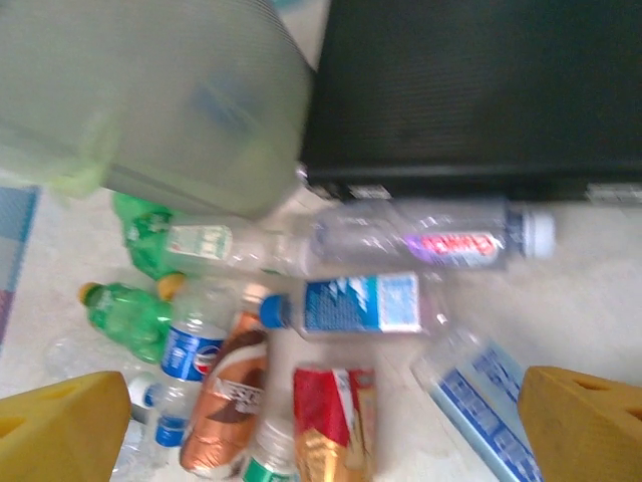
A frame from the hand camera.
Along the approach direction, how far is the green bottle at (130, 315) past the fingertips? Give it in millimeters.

Still 262 mm.

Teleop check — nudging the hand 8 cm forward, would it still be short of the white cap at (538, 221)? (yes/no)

Yes.

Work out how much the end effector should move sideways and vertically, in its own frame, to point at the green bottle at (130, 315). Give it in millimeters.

It's 195 mm to the left and 175 mm down in the gripper's frame.

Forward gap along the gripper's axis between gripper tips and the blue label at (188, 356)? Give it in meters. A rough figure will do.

About 0.21 m, forward only.

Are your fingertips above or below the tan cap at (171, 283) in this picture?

In the picture, the fingertips are below the tan cap at (171, 283).

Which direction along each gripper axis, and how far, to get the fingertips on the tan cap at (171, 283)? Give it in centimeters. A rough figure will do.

In the tool frame, the offset from the fingertips to the tan cap at (171, 283) is 15 cm to the left, 15 cm down and 28 cm forward.

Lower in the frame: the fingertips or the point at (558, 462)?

In the frame, the point at (558, 462) appears lower than the fingertips.

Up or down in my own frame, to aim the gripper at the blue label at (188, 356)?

In the gripper's frame, pointing straight at the blue label at (188, 356) requires the gripper to move down.

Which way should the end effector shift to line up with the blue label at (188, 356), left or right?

Looks like left.

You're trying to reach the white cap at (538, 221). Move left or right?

Confirmed: right.

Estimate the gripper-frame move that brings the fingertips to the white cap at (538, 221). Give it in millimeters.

In the gripper's own frame, the offset from the fingertips to the white cap at (538, 221) is 146 mm to the right, 30 mm down and 174 mm forward.

